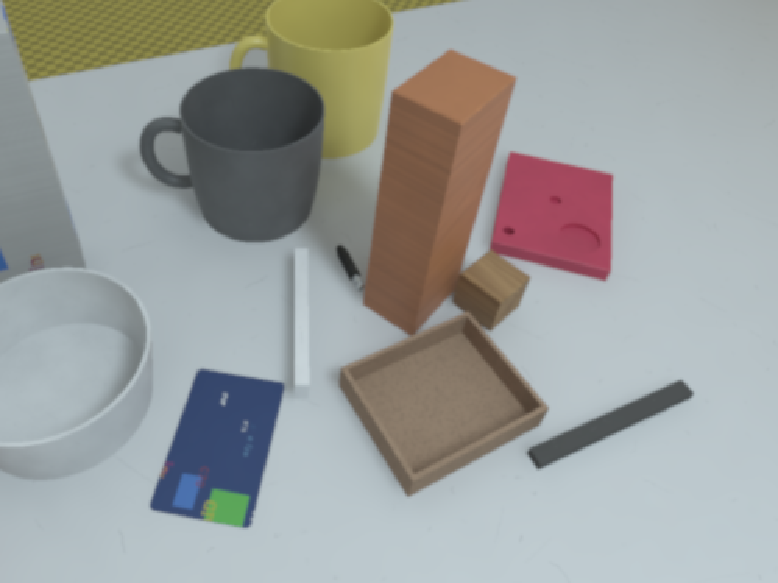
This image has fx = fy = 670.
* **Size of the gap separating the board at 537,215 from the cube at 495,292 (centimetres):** 2.8 centimetres
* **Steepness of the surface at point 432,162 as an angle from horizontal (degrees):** 90 deg
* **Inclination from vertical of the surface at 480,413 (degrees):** 90 deg
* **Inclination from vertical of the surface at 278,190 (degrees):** 2 deg
